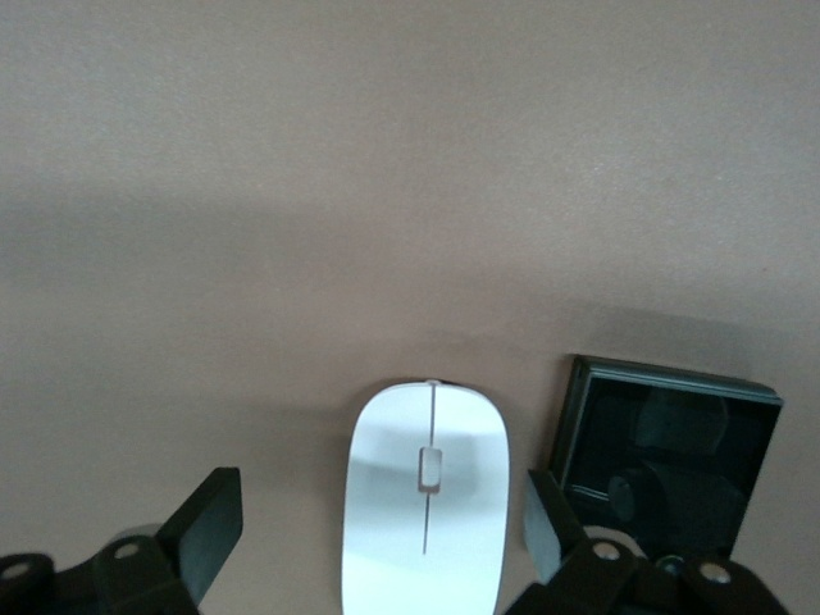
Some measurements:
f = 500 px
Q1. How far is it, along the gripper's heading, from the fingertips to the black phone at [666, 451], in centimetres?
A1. 1.2 cm

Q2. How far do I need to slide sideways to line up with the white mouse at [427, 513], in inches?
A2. right by 0.6 in

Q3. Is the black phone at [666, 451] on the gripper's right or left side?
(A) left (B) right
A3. (B)

